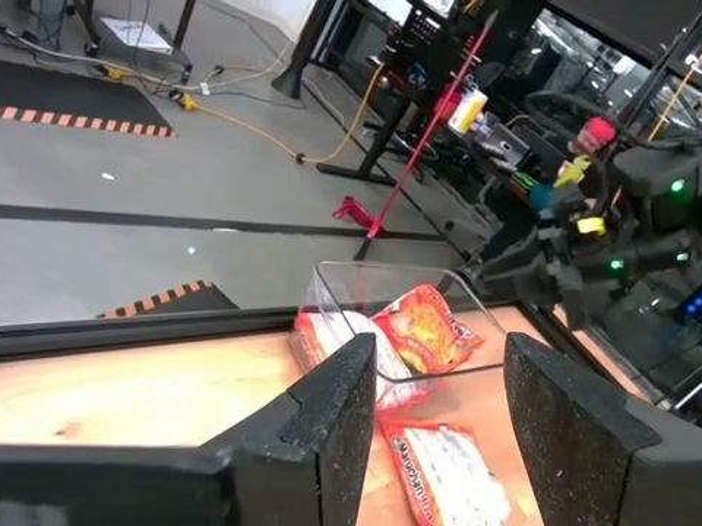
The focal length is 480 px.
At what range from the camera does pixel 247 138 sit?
276.8 cm

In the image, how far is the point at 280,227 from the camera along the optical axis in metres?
2.25

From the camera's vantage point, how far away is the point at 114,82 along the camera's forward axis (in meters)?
2.50

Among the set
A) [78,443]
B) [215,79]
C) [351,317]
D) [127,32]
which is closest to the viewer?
[78,443]

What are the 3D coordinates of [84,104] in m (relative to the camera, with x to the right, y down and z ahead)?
(-1.179, -0.705, 2.215)

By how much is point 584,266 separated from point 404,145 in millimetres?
3149

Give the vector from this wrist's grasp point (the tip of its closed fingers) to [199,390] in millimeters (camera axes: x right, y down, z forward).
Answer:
(-150, 91, 314)

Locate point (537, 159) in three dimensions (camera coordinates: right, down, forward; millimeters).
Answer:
(897, -495, 2201)

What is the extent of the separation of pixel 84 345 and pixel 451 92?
2.16m

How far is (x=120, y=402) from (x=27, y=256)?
1.35 metres

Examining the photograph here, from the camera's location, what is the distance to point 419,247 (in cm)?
276.7

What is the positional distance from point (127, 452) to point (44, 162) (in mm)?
2109

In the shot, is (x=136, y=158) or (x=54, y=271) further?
(x=136, y=158)

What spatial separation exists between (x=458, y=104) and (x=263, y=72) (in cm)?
195.0

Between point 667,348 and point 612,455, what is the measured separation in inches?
143.51

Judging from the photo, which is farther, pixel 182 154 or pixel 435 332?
pixel 182 154

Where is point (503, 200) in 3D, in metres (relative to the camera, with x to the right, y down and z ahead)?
(0.870, -0.352, 2.620)

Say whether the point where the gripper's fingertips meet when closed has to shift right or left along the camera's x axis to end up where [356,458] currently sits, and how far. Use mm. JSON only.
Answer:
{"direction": "left", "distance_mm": 19}

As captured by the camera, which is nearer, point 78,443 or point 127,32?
point 78,443

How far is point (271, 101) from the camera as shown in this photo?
10.977 feet

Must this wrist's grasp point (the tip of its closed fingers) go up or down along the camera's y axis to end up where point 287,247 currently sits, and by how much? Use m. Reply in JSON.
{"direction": "up", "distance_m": 0.088}

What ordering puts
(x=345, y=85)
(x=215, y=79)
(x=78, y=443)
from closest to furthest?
(x=78, y=443) < (x=215, y=79) < (x=345, y=85)

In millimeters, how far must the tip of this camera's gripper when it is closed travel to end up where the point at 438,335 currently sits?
407

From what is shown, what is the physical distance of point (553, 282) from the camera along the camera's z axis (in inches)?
18.20

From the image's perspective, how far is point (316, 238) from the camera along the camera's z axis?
2.33 metres

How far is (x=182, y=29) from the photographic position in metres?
2.89

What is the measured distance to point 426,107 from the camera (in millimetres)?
2365
